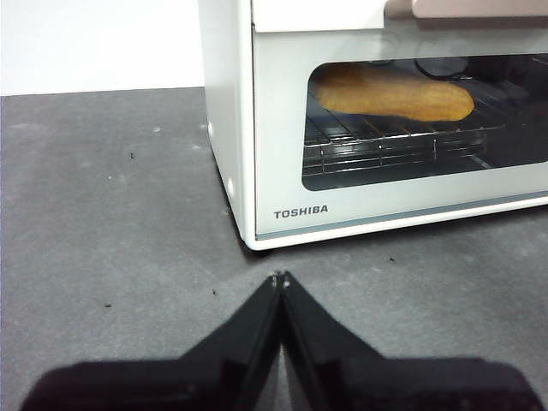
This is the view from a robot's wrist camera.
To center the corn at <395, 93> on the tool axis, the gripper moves 7 centimetres to the right and 5 centimetres up.
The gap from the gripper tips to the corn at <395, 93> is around 19 centimetres.
